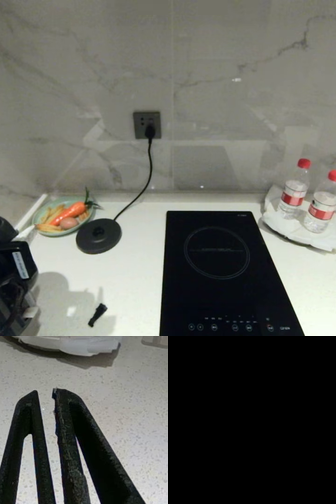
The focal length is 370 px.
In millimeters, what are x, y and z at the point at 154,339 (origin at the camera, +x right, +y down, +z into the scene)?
(110, -131, 615)

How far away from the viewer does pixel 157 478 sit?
1.355 ft

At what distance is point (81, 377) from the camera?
21.02 inches

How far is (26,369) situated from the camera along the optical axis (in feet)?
1.762

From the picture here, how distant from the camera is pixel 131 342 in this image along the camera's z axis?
2.005 feet

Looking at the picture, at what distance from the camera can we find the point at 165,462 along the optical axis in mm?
431

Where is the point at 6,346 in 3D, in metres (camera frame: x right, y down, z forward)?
(-0.126, -0.120, 0.579)

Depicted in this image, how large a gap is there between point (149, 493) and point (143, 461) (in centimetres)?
4.3

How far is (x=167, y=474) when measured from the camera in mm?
419

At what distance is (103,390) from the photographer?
51.6cm

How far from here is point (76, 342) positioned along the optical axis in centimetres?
52.7

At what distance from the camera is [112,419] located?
47.4cm

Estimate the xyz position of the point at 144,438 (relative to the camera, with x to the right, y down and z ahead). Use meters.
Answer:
(0.070, 0.022, 0.457)
